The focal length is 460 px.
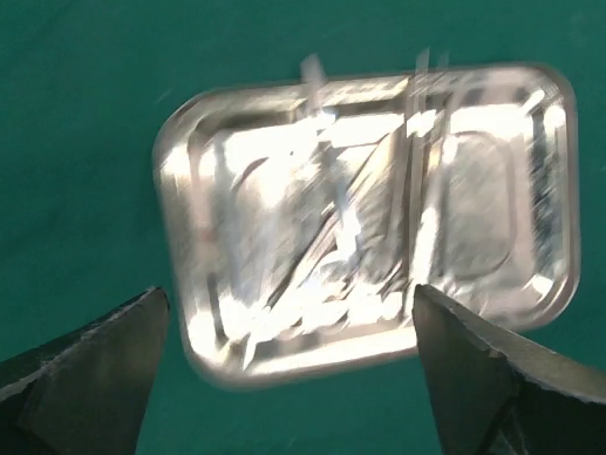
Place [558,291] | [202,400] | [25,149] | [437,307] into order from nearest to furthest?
1. [437,307]
2. [25,149]
3. [202,400]
4. [558,291]

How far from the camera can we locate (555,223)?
29.4cm

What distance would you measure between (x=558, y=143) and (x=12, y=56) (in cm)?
31.8

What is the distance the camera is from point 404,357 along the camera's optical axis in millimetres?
290

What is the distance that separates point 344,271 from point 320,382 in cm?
7.1

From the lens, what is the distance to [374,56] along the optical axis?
259 mm

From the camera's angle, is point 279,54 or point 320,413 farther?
point 320,413

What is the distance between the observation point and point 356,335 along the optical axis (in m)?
0.28

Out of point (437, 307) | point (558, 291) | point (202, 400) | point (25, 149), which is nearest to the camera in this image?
point (437, 307)

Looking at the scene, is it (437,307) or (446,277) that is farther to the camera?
(446,277)

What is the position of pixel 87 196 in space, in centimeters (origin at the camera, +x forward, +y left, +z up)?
(24.6, 11.5, 1.7)

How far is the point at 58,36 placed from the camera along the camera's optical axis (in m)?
0.23

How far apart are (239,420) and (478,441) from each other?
0.21 meters

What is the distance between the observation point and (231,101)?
25.1cm

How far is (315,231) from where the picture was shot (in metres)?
0.27

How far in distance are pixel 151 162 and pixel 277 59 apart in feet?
0.29

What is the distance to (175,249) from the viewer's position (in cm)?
25.7

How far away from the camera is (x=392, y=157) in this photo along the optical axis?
270 millimetres

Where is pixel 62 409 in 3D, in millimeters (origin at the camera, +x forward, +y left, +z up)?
(86, 44, -34)

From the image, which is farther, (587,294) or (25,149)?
(587,294)

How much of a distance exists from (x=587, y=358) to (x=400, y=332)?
0.14 metres

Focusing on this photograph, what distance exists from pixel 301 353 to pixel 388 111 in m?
0.15

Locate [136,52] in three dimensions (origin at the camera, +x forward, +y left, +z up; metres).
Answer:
(0.240, 0.088, 0.092)
